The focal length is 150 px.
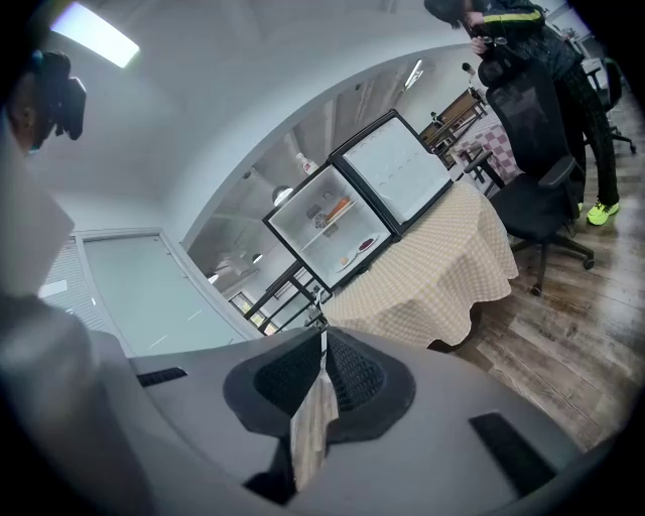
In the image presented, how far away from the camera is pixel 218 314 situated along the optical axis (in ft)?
4.504

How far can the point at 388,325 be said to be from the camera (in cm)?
41.1

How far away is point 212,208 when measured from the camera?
149.7cm

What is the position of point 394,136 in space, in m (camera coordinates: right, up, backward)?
(0.310, 0.526, -0.531)

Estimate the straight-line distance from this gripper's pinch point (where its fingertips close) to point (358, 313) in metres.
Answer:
0.435

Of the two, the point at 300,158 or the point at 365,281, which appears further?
the point at 300,158

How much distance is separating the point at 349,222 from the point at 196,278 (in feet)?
5.630

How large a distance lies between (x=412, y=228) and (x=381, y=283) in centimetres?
30.6

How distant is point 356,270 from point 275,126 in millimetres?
1684

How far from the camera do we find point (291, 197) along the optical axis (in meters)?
0.637

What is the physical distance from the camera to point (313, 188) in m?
0.727

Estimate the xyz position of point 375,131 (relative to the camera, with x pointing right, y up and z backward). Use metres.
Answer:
(0.224, 0.545, -0.535)

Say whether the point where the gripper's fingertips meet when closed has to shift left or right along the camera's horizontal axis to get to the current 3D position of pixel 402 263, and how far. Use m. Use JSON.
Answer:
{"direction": "right", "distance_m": 0.282}

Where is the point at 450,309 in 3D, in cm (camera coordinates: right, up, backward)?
(33.6, -14.2, -32.1)

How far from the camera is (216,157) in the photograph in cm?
133.0

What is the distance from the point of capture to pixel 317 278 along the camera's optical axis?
0.677m

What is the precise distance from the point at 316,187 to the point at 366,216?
0.979 ft

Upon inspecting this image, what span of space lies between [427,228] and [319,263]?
1.915 ft

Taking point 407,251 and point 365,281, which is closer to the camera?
point 407,251

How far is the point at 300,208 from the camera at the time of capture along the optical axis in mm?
811

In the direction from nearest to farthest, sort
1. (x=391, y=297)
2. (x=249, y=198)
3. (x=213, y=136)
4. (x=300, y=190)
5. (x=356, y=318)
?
(x=391, y=297), (x=356, y=318), (x=300, y=190), (x=213, y=136), (x=249, y=198)

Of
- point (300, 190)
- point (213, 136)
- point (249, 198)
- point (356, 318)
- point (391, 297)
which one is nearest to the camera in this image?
point (391, 297)

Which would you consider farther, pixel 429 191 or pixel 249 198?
pixel 249 198

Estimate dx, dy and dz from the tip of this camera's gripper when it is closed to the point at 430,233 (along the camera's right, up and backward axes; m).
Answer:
(0.379, 0.133, -0.357)

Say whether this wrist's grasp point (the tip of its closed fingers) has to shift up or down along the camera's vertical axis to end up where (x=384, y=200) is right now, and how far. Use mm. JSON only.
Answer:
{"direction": "up", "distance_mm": 287}

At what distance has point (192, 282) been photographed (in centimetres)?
134.7

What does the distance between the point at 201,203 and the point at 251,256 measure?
7.662 ft
